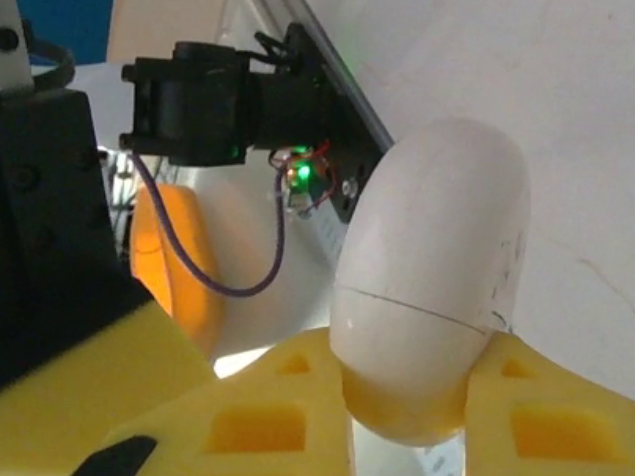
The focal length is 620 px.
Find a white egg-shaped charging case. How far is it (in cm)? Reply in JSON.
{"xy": [433, 272], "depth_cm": 7.5}
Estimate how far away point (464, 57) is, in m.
0.37
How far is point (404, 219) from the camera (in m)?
0.08
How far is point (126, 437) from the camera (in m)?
0.06
